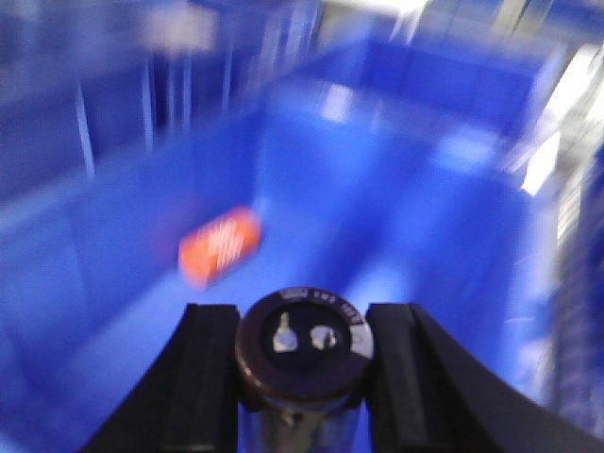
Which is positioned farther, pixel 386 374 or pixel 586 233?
pixel 586 233

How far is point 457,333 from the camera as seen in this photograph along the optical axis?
0.462 metres

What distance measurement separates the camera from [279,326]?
0.323 ft

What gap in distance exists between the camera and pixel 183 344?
93mm

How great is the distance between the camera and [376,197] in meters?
0.529

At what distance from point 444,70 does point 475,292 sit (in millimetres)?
471

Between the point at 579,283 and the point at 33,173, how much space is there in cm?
65.3

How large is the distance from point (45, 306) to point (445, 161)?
1.219ft

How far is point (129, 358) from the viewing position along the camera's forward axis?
1.318ft

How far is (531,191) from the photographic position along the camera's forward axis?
43.9cm

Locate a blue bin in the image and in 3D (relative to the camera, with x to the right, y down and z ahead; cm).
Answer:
(425, 189), at (12.8, -2.2, 49.6)

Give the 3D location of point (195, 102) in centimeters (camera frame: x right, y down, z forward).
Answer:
(-13.8, -14.0, 61.3)

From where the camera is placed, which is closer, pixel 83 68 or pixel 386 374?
pixel 386 374

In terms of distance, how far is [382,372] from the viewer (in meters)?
0.090

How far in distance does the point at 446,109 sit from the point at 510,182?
1.540 feet

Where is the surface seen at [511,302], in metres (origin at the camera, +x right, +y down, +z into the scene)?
(0.146, 0.065, 0.334)

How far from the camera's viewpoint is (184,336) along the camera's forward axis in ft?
0.312

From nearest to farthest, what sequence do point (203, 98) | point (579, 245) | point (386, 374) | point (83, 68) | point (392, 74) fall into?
1. point (386, 374)
2. point (83, 68)
3. point (203, 98)
4. point (579, 245)
5. point (392, 74)

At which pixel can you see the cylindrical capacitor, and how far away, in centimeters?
(304, 348), 9.3 centimeters
